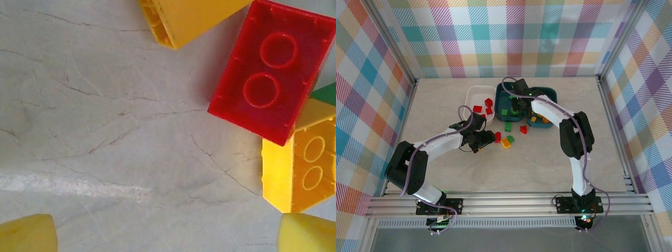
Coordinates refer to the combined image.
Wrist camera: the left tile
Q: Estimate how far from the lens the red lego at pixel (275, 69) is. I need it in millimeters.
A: 121 mm
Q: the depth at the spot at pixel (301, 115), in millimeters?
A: 147 mm
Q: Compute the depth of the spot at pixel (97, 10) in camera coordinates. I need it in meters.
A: 0.107 m
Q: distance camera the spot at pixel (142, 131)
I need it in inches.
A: 5.2 in
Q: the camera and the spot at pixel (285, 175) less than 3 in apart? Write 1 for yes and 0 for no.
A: 0
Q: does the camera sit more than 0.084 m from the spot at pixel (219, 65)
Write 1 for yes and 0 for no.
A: 1
